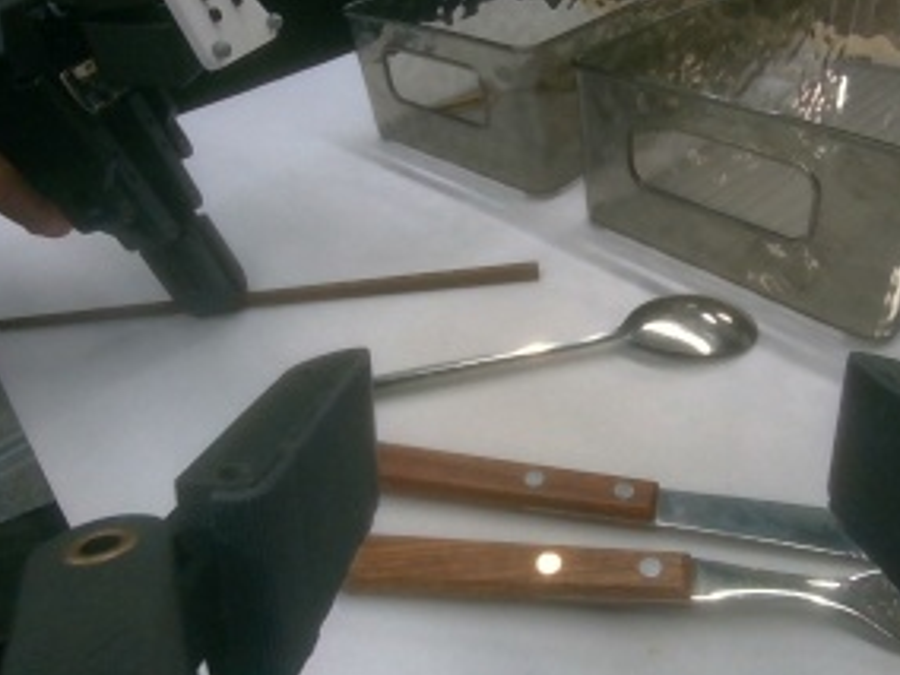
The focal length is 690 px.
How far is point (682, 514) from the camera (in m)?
0.200
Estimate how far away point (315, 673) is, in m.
0.182
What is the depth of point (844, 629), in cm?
17.6
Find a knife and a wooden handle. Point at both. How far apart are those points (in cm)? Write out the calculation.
Knife: pixel (426, 473), depth ~ 21.5 cm
Wooden handle: pixel (404, 565), depth ~ 19.0 cm
Difference in the image plane ~ 2.1 cm
Depth difference = 21.5 - 19.0 = 2.5 cm
Straight-line distance = sqrt(difference in the image plane**2 + depth difference**2) = sqrt(2.1**2 + 2.5**2) = 3.3 cm
